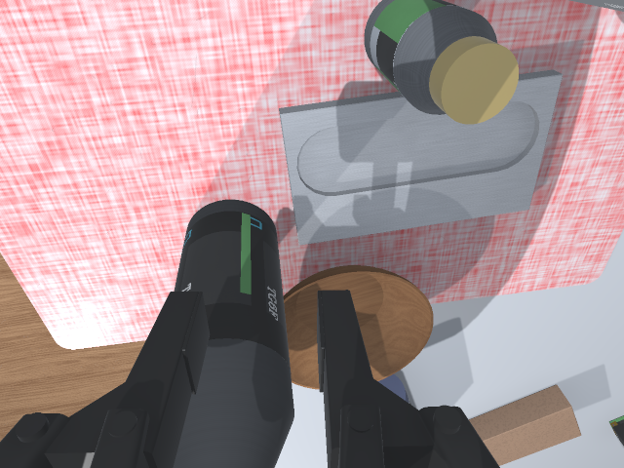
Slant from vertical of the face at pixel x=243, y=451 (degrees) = 25
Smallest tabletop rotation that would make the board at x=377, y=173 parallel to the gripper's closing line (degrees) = 6
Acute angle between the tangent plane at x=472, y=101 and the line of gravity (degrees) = 90
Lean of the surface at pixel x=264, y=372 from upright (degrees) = 0
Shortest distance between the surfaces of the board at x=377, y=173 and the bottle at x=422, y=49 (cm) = 1.0
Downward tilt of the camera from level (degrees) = 54
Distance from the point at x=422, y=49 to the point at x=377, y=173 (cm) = 11.7
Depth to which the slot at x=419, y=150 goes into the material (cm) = 0.5
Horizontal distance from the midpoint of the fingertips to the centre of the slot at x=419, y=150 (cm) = 10.9
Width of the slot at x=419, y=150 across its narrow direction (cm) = 4.9
